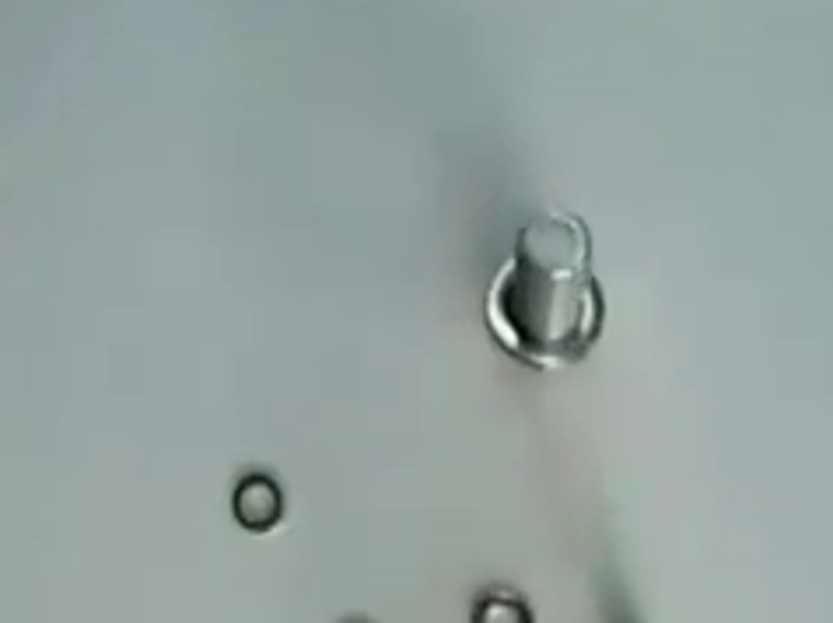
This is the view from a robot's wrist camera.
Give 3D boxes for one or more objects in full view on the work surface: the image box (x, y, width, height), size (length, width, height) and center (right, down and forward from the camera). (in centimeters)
1. small silver screw: [504, 214, 88, 136]; [1.9, 1.7, 6.6]; [3.5, -0.3, 20.2] cm
2. silver metal bolt: [486, 214, 120, 154]; [3.2, 2.7, 6.6]; [3.6, -0.5, 20.2] cm

